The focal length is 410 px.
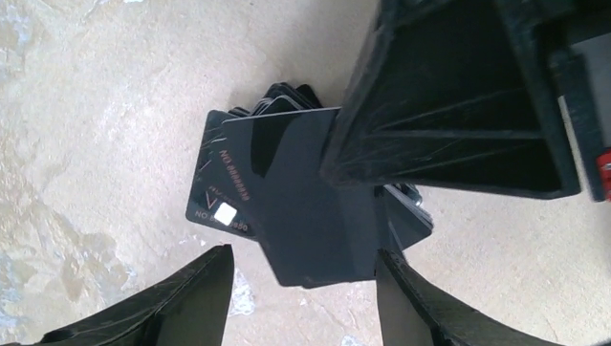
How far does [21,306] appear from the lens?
0.789ft

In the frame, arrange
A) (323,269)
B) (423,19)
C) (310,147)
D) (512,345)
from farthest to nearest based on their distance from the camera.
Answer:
(323,269) > (310,147) > (423,19) > (512,345)

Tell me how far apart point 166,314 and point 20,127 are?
0.584 ft

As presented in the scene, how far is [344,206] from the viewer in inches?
6.53

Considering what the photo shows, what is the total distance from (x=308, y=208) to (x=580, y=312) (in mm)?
176

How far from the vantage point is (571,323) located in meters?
0.22

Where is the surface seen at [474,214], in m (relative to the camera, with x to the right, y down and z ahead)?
(0.088, 0.022, 0.209)

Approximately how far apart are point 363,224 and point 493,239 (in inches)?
3.52

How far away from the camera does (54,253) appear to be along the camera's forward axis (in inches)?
9.05

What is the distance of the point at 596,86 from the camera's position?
69 millimetres

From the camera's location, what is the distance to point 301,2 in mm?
188

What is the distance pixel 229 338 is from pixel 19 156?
14.8cm

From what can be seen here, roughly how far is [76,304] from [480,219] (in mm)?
230

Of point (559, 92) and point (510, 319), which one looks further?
point (510, 319)

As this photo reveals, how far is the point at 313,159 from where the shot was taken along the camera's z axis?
6.31 inches

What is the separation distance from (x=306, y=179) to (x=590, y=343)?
0.20 m

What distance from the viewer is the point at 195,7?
19.1 centimetres

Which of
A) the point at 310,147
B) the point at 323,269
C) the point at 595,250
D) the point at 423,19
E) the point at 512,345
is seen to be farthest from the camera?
the point at 595,250

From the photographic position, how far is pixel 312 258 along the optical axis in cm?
17.8

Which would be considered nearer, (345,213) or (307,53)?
(345,213)

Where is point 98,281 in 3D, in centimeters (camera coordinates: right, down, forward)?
(-11.6, 6.1, 23.3)

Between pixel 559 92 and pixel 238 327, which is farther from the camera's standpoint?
pixel 238 327

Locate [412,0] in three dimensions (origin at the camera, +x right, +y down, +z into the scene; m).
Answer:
(0.021, -0.034, 0.080)
